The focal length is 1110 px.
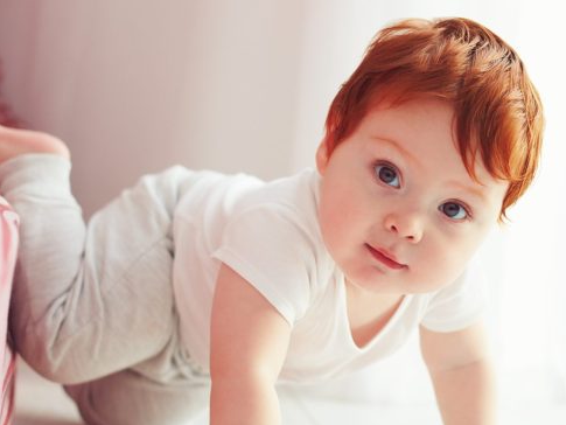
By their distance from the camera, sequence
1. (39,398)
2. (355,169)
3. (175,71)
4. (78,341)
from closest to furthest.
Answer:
(355,169), (78,341), (39,398), (175,71)

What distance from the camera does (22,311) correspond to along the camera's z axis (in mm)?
1072

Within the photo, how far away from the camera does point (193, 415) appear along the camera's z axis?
1254 mm

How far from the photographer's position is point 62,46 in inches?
72.1

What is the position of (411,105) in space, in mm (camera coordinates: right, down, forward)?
(104, -87, 892)

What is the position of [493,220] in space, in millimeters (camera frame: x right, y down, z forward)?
(179, 6, 936)

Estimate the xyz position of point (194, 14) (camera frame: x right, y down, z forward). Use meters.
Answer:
(-0.14, -0.31, 1.77)

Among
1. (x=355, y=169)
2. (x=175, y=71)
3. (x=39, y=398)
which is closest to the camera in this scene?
(x=355, y=169)

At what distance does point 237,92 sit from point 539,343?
1.98 feet

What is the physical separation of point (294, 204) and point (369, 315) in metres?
0.15

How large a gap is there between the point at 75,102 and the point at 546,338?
83cm

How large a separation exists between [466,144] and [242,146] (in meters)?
0.89

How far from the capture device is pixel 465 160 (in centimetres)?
88

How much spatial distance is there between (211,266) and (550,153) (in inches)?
28.0

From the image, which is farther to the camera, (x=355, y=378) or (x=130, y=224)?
(x=355, y=378)

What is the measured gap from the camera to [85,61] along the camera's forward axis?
5.97 feet

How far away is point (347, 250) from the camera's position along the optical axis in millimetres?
931

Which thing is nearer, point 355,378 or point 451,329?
point 451,329

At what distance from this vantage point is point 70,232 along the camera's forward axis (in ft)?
3.70

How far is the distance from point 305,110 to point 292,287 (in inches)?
26.4

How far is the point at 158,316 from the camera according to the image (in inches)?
44.2

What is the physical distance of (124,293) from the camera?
1124 millimetres

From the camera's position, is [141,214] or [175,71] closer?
[141,214]
